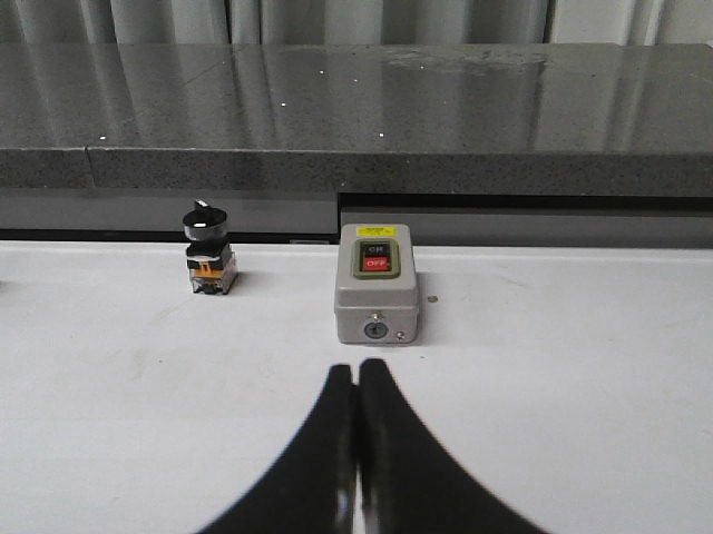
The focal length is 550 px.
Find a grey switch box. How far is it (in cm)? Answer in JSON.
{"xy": [377, 284], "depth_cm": 37.5}
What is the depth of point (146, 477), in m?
0.299
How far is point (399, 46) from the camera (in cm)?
98.0
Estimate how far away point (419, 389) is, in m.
0.354
